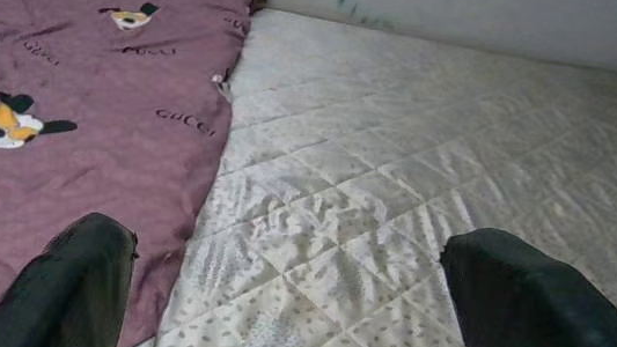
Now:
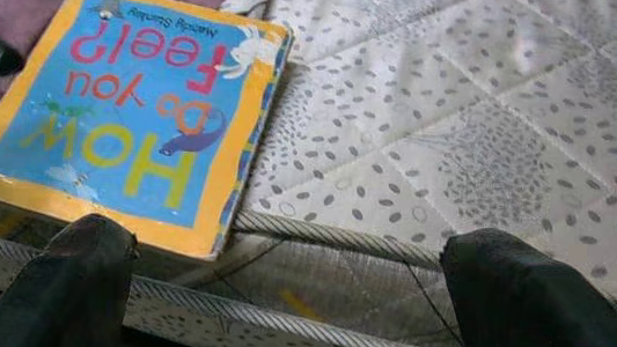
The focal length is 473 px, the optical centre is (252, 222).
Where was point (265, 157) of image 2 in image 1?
out of view
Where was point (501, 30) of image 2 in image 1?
out of view
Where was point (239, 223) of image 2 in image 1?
out of view
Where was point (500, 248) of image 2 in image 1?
on the gripper
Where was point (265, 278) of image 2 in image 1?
out of view
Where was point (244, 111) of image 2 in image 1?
out of view
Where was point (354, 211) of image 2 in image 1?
out of view
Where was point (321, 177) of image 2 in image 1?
out of view
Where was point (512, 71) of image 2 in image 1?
out of view
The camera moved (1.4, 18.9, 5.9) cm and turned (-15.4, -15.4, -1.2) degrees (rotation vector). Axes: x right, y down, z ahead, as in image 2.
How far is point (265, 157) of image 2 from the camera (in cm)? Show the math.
In image 1: out of view, so can't triangulate
Estimated depth ≈ 31.2 cm
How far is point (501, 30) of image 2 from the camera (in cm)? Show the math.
In image 1: out of view, so can't triangulate
Estimated depth ≈ 37.2 cm
